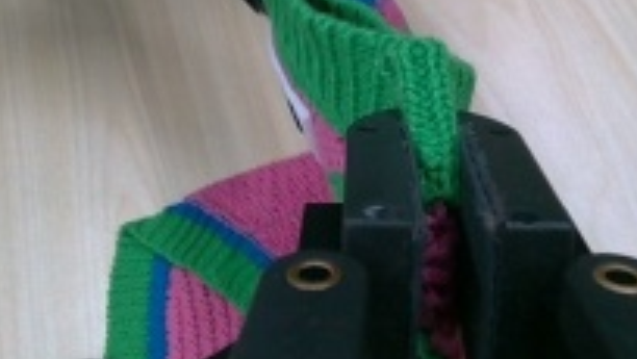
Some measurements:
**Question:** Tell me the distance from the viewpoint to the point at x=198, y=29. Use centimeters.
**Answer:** roughly 32.3 cm

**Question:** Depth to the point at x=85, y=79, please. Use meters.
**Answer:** roughly 0.318 m

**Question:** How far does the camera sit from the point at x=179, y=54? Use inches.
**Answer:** roughly 12.5 in

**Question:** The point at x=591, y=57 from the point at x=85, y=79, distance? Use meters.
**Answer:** roughly 0.230 m

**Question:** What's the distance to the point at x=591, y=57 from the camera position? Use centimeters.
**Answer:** roughly 28.8 cm

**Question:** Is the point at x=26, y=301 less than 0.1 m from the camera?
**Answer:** no

